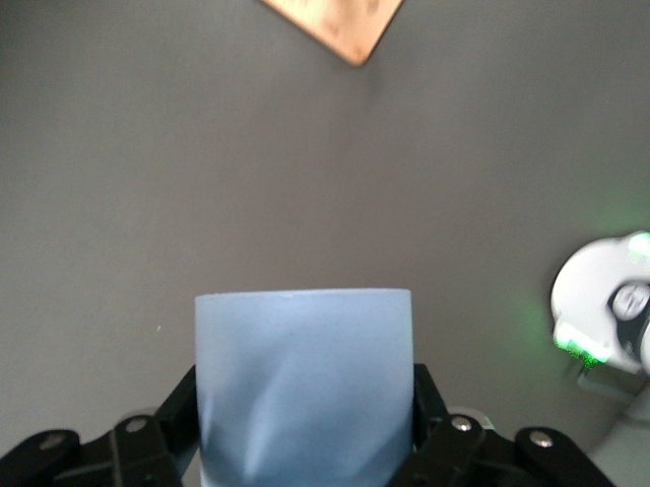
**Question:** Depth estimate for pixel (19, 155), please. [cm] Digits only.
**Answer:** 46.9

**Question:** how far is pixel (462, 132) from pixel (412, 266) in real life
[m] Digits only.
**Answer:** 0.185

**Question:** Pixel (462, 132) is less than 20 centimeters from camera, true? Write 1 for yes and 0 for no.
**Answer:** 0

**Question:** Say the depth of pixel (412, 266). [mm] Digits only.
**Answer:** 537

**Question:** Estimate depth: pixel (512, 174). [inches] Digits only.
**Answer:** 20.2

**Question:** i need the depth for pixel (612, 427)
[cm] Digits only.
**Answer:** 62.8

